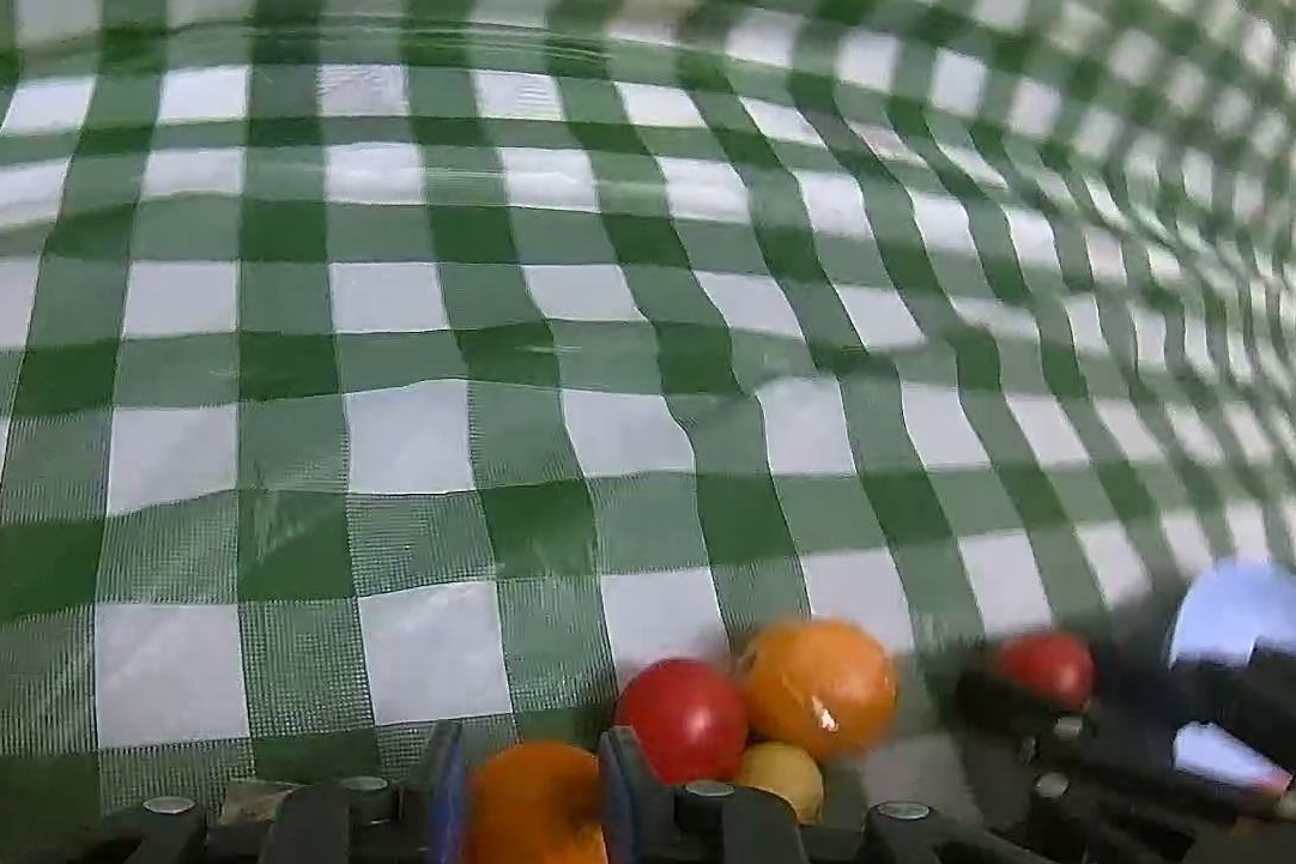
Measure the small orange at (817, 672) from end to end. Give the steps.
True size ≈ 3.3 cm
Opposite edges: (817, 620), (817, 760)
Size in pixels = 760 - 620 = 140 px
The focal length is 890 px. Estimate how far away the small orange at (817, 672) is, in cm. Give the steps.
Depth = focal length · true size / size in pixels = 890 · 3.3 / 140 = 21.0 cm
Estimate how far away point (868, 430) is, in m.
0.270
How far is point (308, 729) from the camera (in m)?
0.182
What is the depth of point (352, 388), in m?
0.228
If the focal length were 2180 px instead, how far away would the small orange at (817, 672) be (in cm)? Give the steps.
Depth = focal length · true size / size in pixels = 2180 · 3.3 / 140 = 51.4 cm
